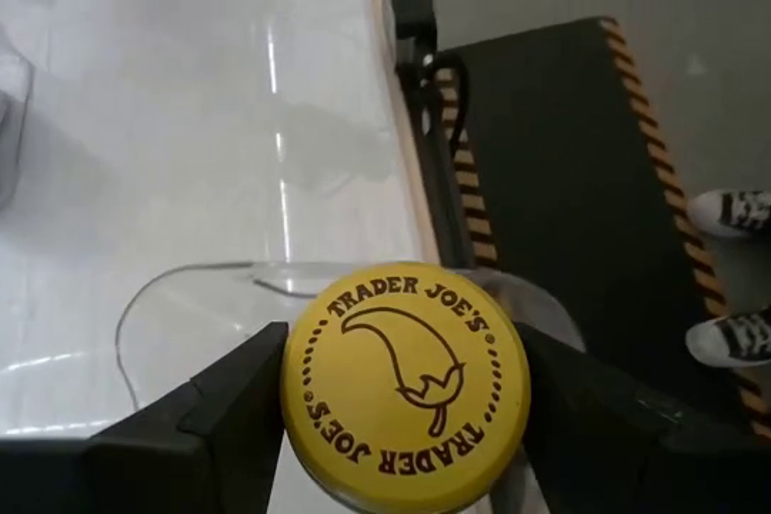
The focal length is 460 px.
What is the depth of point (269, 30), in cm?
34.2
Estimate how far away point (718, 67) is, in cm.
112.6
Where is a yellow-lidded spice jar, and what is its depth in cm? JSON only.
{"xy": [406, 384], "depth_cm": 8.2}
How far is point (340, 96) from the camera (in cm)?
31.7
